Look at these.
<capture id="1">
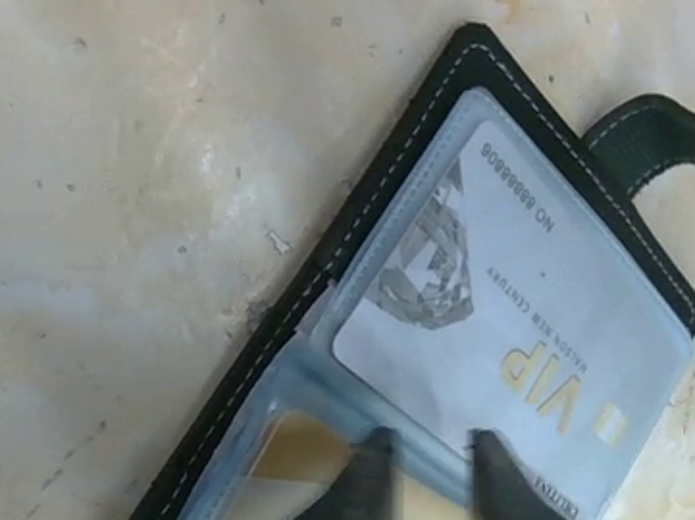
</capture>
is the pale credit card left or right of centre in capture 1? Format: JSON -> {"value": "right"}
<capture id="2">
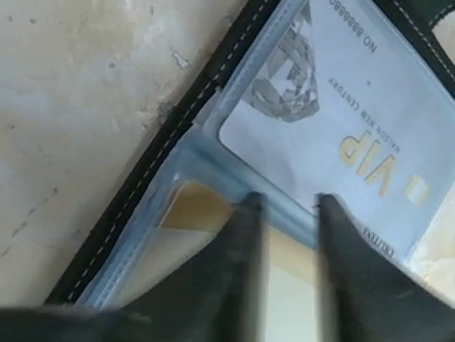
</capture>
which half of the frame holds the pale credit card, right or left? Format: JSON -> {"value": "right"}
